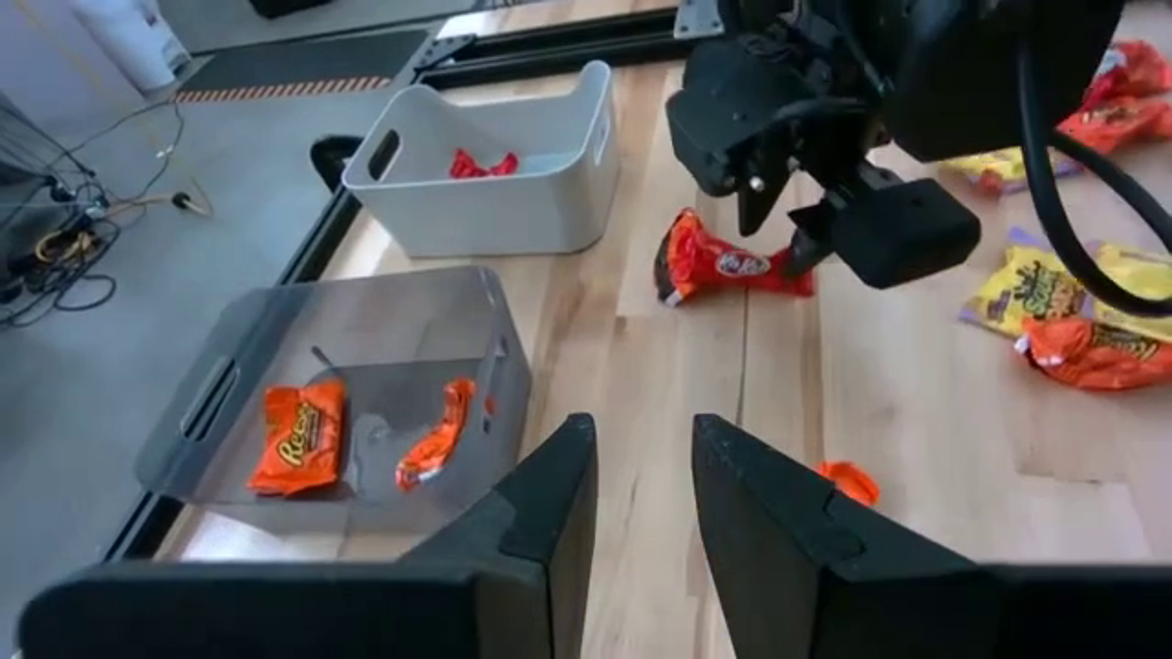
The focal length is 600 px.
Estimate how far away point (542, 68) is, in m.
0.617
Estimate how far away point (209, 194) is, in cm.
246.4
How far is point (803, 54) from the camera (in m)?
0.267
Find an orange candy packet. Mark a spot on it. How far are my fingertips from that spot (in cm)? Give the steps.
Where the fingertips would meet: pixel (646, 439), depth ≈ 11.0 cm
Orange candy packet: pixel (303, 409), depth ≈ 39.4 cm
Forward = object depth − fingertip depth = 39.4 − 11.0 = 28.4 cm
Right of the fingertips ≈ -20.2 cm
Down from the fingertips ≈ 3.0 cm
Total distance = √(forward² + right² + down²) = √(28.4² + (-20.2)² + 3.0²) = 35.0 cm
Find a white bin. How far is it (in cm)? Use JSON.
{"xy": [535, 211], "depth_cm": 41.5}
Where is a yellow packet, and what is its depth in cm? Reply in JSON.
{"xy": [1141, 271], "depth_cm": 31.6}
